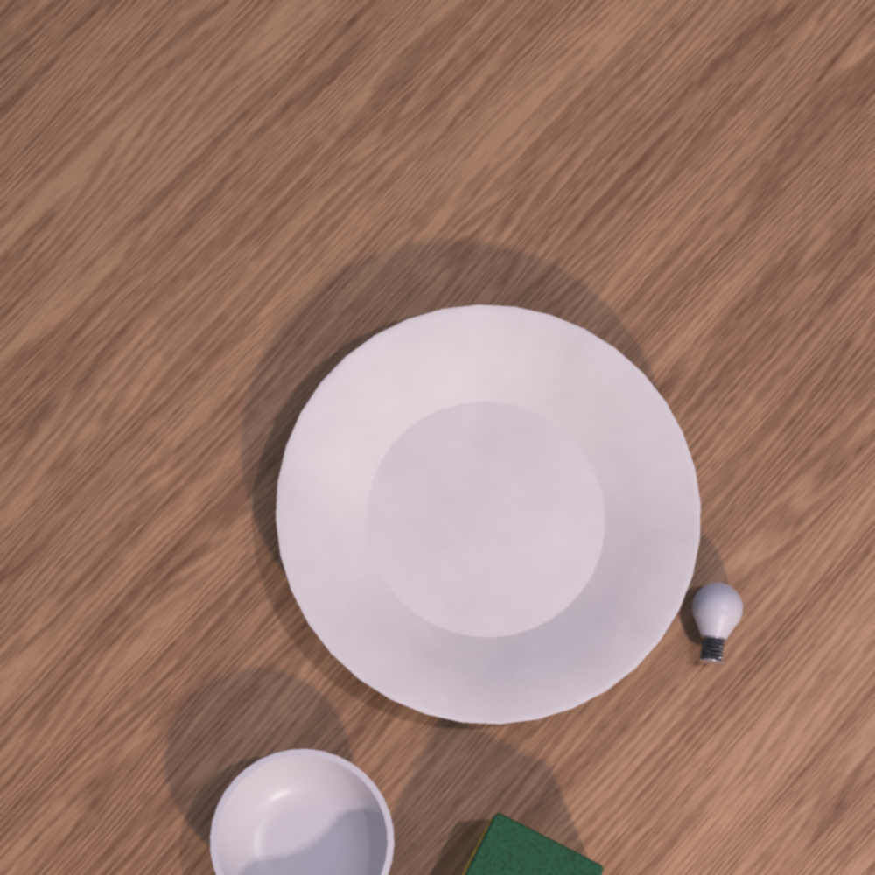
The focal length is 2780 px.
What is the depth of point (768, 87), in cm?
140.3
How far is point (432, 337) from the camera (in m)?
1.346
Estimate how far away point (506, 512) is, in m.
1.345
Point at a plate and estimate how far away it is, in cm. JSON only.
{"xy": [488, 514], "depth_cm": 134.4}
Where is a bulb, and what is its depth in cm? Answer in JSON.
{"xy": [716, 619], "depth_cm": 132.2}
